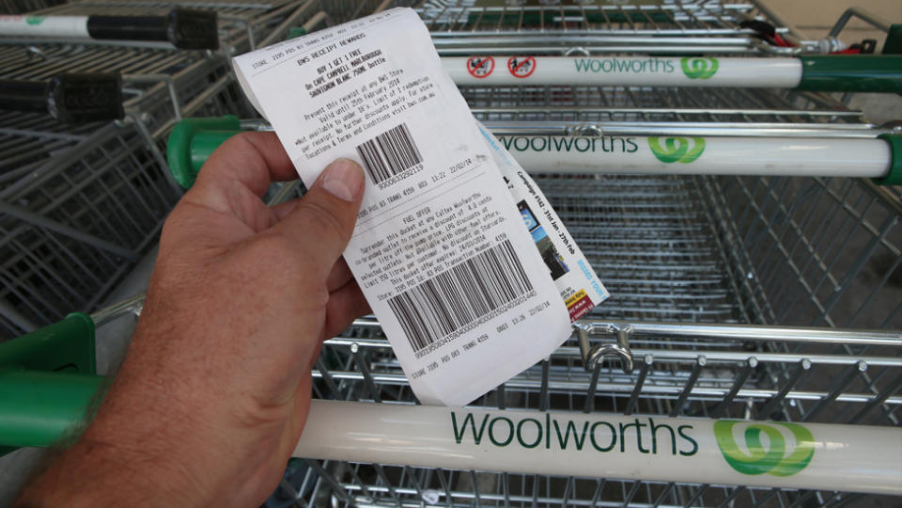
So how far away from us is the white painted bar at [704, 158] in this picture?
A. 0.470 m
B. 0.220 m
A. 0.470 m
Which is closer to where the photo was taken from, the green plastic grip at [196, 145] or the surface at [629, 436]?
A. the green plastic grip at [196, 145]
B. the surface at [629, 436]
B. the surface at [629, 436]
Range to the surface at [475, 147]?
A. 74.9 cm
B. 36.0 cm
B. 36.0 cm
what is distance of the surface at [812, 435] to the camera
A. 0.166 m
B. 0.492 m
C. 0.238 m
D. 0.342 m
D. 0.342 m
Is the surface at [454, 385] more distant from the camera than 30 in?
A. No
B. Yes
A. No
